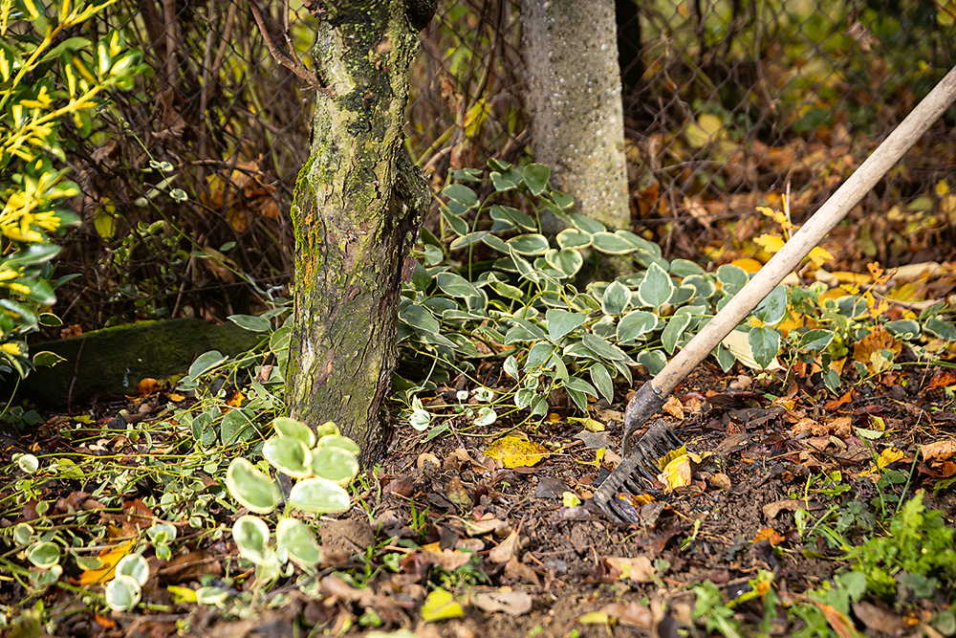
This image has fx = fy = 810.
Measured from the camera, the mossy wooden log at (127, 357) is 50.7 in away.
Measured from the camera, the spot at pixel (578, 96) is 55.3 in away.
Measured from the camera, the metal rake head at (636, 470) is 40.2 in away.
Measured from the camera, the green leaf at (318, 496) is 32.8 in away.
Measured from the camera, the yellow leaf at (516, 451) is 42.6 in away.
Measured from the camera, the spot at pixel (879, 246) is 68.3 in away.
